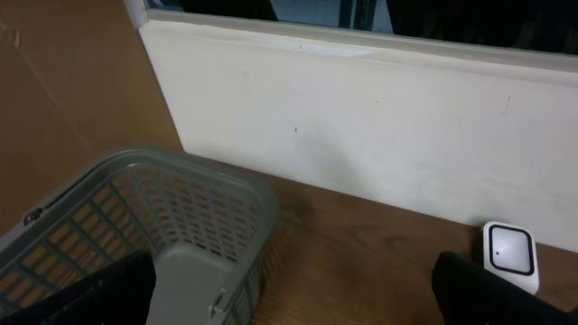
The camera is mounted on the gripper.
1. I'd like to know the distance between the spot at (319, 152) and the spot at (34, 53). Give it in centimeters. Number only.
53.8
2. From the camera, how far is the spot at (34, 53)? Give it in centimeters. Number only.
45.1
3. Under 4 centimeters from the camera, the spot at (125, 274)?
No.
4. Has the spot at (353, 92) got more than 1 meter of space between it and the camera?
No.
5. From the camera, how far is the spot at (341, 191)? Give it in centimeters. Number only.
74.9
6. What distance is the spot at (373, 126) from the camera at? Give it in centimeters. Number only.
58.2
